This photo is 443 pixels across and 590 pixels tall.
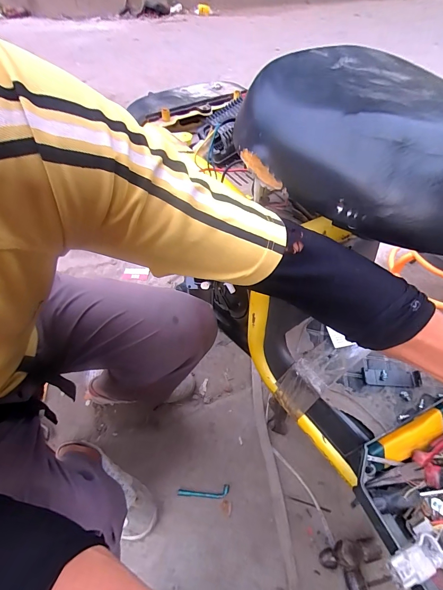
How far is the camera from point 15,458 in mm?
400

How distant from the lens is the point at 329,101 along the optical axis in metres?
0.32

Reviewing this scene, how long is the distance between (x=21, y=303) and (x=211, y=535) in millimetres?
656

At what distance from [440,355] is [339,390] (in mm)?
198

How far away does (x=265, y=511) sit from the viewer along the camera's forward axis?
0.69 m

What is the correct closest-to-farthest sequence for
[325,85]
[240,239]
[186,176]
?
1. [186,176]
2. [240,239]
3. [325,85]

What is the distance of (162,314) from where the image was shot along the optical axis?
472 millimetres

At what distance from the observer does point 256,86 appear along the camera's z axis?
346 mm

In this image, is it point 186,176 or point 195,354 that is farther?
point 195,354

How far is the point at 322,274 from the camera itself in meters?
0.30

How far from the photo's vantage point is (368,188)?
289 mm

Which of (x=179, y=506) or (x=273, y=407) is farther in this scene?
(x=273, y=407)

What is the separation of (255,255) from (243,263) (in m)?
0.01

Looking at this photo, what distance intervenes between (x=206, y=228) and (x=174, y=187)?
1.56 inches

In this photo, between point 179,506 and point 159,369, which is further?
point 179,506

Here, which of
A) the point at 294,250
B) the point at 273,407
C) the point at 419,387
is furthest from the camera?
the point at 273,407

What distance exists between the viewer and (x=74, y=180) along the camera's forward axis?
19.7 cm

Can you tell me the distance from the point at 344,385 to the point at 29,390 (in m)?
0.49

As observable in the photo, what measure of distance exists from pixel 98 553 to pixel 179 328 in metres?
0.27

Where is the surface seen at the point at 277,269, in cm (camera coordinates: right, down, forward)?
(5.4, -2.4, 29.8)

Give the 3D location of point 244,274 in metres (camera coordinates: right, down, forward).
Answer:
(0.021, -0.019, 0.290)

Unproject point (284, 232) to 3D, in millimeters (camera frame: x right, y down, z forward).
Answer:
(60, -59, 296)

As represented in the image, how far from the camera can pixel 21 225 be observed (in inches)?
8.12
